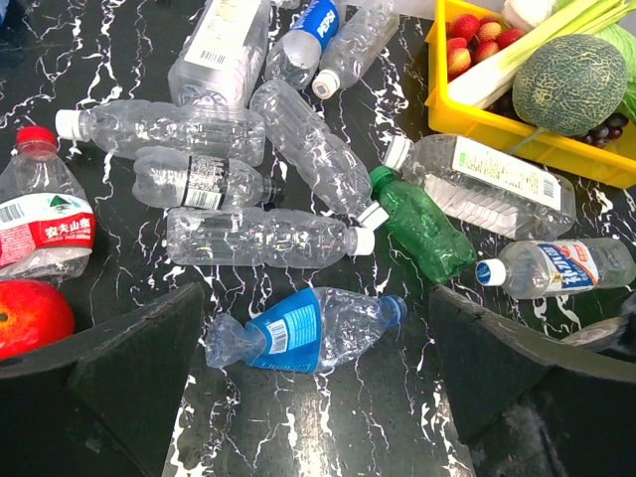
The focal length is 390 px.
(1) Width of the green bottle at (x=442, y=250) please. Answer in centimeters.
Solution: 5.8 centimeters
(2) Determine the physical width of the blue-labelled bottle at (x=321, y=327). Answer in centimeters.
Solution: 8.1 centimeters
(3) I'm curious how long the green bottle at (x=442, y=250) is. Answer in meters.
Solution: 0.160 meters
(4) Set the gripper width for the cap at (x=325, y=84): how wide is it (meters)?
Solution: 0.036 meters
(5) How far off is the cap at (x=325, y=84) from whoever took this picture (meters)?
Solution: 0.499 meters
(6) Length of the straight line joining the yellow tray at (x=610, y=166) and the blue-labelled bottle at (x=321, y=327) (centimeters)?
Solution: 50.0 centimeters
